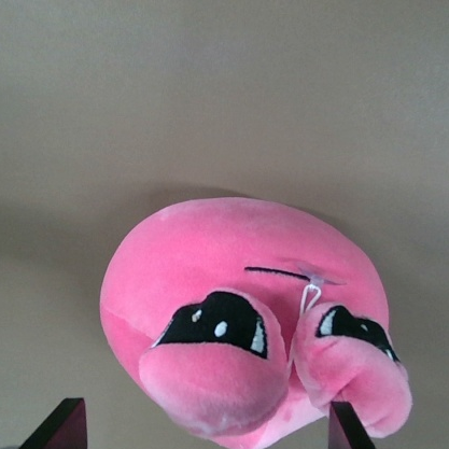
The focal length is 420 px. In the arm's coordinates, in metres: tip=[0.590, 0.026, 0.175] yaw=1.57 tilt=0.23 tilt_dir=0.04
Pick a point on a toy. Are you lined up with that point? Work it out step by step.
Toy: at (244, 311)
Spot straight below the gripper: (212, 411)
Error right in the picture ≈ 0.013 m
Error up in the picture ≈ 0.034 m
Picture right, in the arm's axes = (cos(yaw), sin(yaw)) = (cos(1.57), sin(1.57)) = (0.001, 1.000)
Picture up, in the arm's axes = (-sin(yaw), cos(yaw)) = (-1.000, 0.001)
Move = error right × picture right + error up × picture up = 0.013 × (0.001, 1.000) + 0.034 × (-1.000, 0.001) = (-0.034, 0.013) m
New position = tip + move = (0.590, 0.026) + (-0.034, 0.013) = (0.556, 0.039) m
Length of the move = √((-0.034)² + 0.013²) = 0.036 m
Lined up (within 0.02 m)? 0.036 ≥ 0.02, so no
